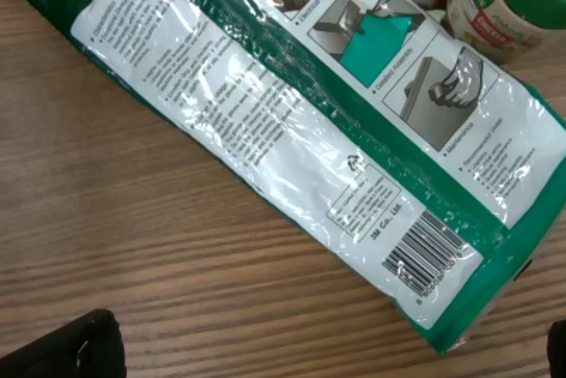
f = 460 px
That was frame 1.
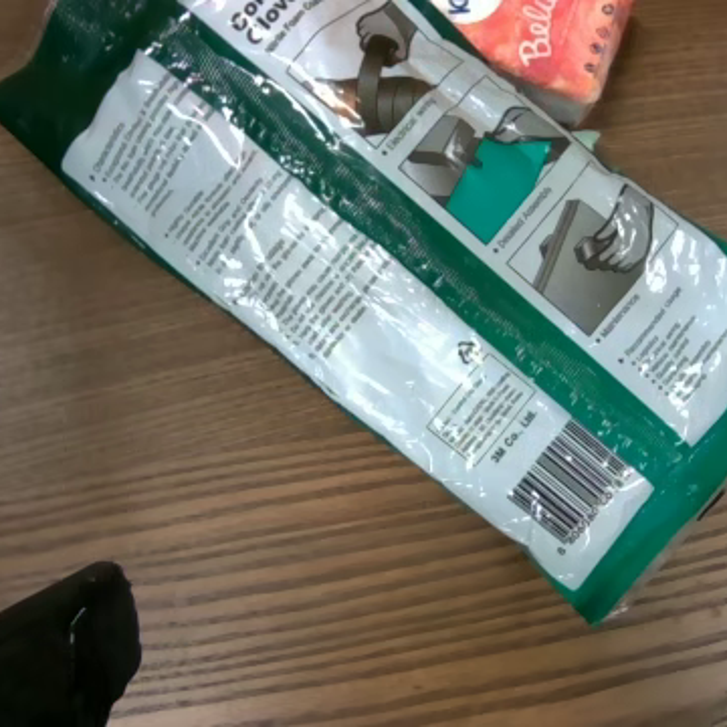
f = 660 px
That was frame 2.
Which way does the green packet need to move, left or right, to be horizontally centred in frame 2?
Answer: left
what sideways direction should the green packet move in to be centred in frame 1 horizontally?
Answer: left
